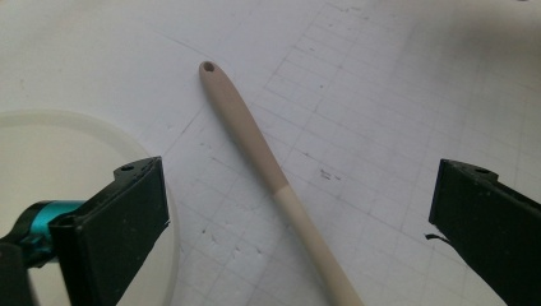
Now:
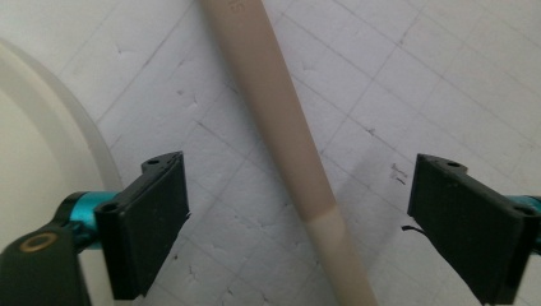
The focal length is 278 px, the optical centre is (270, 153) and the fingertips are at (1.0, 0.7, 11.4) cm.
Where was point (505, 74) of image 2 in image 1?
[372, 121]
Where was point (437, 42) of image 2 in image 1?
[334, 109]
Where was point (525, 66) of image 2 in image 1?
[381, 116]
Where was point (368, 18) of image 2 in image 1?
[296, 101]
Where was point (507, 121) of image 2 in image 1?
[378, 143]
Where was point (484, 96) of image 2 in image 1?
[364, 132]
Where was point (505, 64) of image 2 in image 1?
[371, 116]
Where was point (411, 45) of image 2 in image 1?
[321, 111]
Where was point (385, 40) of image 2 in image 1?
[307, 110]
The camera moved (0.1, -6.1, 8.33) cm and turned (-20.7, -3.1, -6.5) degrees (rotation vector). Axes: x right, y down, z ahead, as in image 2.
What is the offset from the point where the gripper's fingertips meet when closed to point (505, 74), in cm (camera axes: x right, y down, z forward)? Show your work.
In image 1: (372, 121)
Lens distortion: small
With the camera's turn undone = (372, 121) rotated by (20.7, 3.1, 6.5) degrees = (412, 23)
Shift in x = 412 - 505 = -93 px
Pixels from centre = 412 - 270 = 142 px
Depth = (focal length * move right - pixels from centre * move ahead) / shift = (278 * 0.1 - 142 * 8.33) / (-93) = (27.8 - 1182.86) / (-93) = -1155.06 / (-93) = 12.4 cm
Right of the camera = (x - centre x) * depth / focal length = (505 - 270) * 12.4 / 278 = 10.5 cm
Down from the camera = (y - centre y) * depth / focal length = (74 - 153) * 12.4 / 278 = -3.5 cm
From the fingertips = (right, down, depth) - fingertips = (10.5, -3.5, 12.4) - (1.0, 0.7, 11.4) = (9.5, -4.2, 1.0) cm
Would closing now pinch that exact spot? no
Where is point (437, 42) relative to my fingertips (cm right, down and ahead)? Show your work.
In image 1: (334, 109)
Lens distortion: small
With the camera's turn undone = (334, 109) rotated by (20.7, 3.1, 6.5) degrees = (371, 3)
Shift in x = 371 - 437 = -66 px
Pixels from centre = 371 - 270 = 101 px
Depth = (focal length * move right - pixels from centre * move ahead) / shift = (278 * 0.1 - 101 * 8.33) / (-66) = (27.8 - 841.33) / (-66) = -813.53 / (-66) = 12.3 cm
Right of the camera = (x - centre x) * depth / focal length = (437 - 270) * 12.3 / 278 = 7.4 cm
Down from the camera = (y - centre y) * depth / focal length = (42 - 153) * 12.3 / 278 = -4.9 cm
From the fingertips = (right, down, depth) - fingertips = (7.4, -4.9, 12.3) - (1.0, 0.7, 11.4) = (6.4, -5.6, 0.9) cm
Would closing now pinch that exact spot? no
